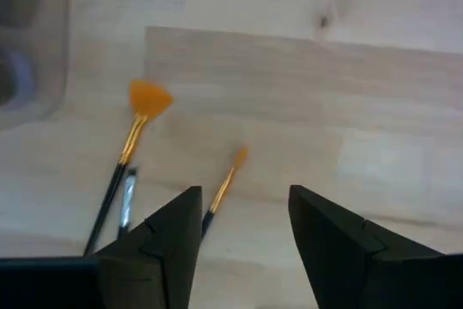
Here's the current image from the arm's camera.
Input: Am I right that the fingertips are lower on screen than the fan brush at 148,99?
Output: Yes.
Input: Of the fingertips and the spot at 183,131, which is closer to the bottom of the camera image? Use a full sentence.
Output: The fingertips are closer to the bottom edge than the spot at 183,131.
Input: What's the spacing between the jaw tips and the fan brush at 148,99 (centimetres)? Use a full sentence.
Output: Measured from the fingertips, the fan brush at 148,99 is 8.7 cm away.
